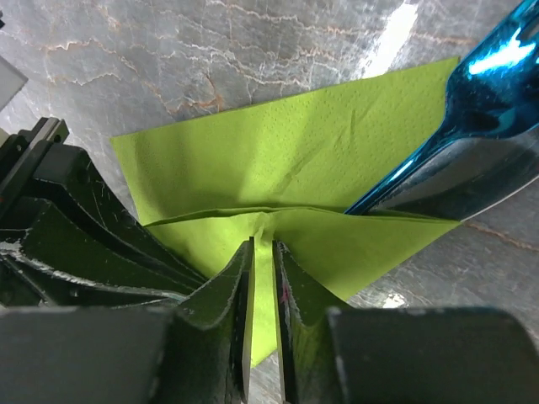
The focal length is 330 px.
Is a right pan the correct fix for the blue utensil seen at x=493, y=87 being off-centre?
Yes.
If the camera turned away from the blue utensil seen at x=493, y=87 by mistake, from which edge of the view would the blue utensil seen at x=493, y=87 leave, left or right?
Right.
